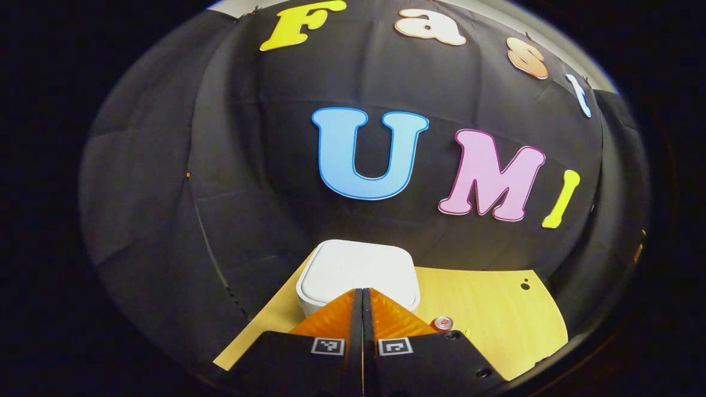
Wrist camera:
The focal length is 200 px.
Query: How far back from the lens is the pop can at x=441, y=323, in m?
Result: Maybe 0.346m.
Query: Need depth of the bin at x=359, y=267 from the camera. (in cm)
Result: It's 35.0cm away.
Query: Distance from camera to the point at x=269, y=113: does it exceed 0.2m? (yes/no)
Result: yes
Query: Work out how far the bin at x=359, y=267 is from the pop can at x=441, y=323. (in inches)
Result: Looks like 11.5in.
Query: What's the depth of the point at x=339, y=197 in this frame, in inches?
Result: Somewhere near 25.1in.
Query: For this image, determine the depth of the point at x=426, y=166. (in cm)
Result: Roughly 52.9cm from the viewpoint.
